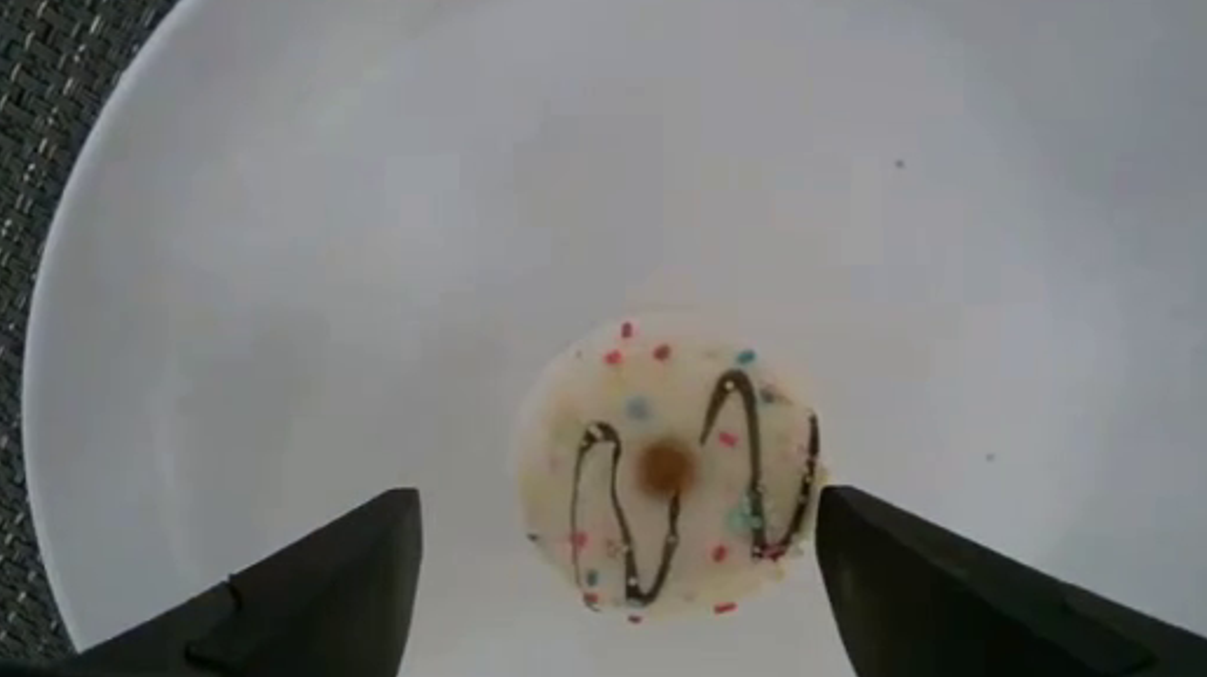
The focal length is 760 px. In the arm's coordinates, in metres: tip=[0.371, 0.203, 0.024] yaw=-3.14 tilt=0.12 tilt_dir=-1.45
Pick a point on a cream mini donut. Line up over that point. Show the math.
Cream mini donut: at (669, 462)
Where the gripper would land: (626, 526)
Error right in the picture ≈ 0.006 m
Error up in the picture ≈ 0.010 m
Picture right, in the arm's axes = (cos(yaw), sin(yaw)) = (cos(-3.14), sin(-3.14)) = (-1.000, -0.002)
Picture up, in the arm's axes = (-sin(yaw), cos(yaw)) = (0.002, -1.000)
Move = error right * picture right + error up * picture up = 0.006 * (-1.000, -0.002) + 0.010 * (0.002, -1.000) = (-0.006, -0.010) m
Target = tip + move = (0.371, 0.203) + (-0.006, -0.010) = (0.365, 0.193) m
Distance to move = sqrt((-0.006)^2 + (-0.010)^2) = 0.012 m
Already lined up (within 0.02 m)? 0.012 < 0.02, so yes
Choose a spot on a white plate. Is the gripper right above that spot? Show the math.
White plate: at (270, 244)
Where the gripper would land: (626, 526)
Error right in the picture ≈ -0.052 m
Error up in the picture ≈ 0.040 m
Picture right, in the arm's axes = (cos(yaw), sin(yaw)) = (cos(-3.14), sin(-3.14)) = (-1.000, -0.002)
Picture up, in the arm's axes = (-sin(yaw), cos(yaw)) = (0.002, -1.000)
Move = error right * picture right + error up * picture up = -0.052 * (-1.000, -0.002) + 0.040 * (0.002, -1.000) = (0.052, -0.040) m
Target = tip + move = (0.371, 0.203) + (0.052, -0.040) = (0.423, 0.163) m
Distance to move = sqrt(0.052^2 + (-0.040)^2) = 0.066 m
Lined up (within 0.02 m)? 0.066 >= 0.02, so no
